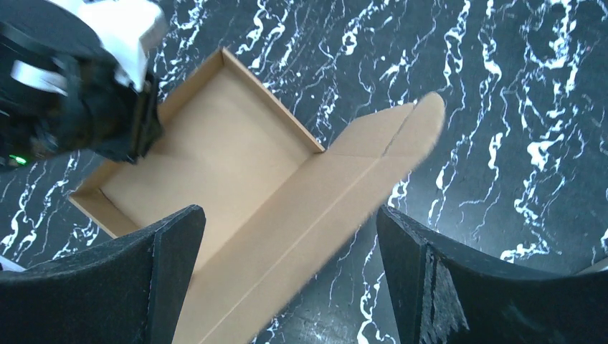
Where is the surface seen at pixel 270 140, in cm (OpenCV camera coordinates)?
(-4.9, -5.1, 45.3)

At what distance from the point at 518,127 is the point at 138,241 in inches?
19.02

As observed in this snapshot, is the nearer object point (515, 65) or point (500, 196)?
point (500, 196)

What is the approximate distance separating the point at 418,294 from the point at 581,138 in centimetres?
45.6

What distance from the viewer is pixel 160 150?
17.23 inches

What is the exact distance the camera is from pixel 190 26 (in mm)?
579

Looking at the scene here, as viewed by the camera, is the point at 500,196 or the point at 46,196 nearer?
the point at 500,196

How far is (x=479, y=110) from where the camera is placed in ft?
1.44

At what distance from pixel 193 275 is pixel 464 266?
0.43m

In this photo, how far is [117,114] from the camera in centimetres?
28.1

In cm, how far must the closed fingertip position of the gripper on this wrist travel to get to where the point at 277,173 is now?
30.5

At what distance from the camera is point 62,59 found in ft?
0.60

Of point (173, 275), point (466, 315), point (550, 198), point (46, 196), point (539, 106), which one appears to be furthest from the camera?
point (46, 196)

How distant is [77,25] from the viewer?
0.653 ft

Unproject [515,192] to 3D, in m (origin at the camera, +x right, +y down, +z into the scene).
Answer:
(0.274, 0.022, 0.401)

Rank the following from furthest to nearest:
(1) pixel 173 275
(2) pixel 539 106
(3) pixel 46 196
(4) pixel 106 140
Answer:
(3) pixel 46 196 > (2) pixel 539 106 > (4) pixel 106 140 > (1) pixel 173 275

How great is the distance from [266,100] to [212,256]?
231mm

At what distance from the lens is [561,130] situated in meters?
0.41

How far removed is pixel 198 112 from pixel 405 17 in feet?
1.18

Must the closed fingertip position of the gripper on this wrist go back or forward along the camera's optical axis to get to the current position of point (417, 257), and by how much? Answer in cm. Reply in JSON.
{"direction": "back", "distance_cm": 5.1}

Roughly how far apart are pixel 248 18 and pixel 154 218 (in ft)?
1.25

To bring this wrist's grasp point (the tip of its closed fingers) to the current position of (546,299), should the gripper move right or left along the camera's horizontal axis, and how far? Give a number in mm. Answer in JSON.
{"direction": "right", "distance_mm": 46}

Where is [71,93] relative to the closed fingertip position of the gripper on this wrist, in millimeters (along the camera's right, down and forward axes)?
(-146, -71, 53)

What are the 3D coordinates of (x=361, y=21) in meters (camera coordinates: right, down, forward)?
(0.095, -0.256, 0.514)

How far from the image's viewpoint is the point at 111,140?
29.9 cm

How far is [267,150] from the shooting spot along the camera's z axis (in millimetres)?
452

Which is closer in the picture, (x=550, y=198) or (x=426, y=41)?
(x=550, y=198)
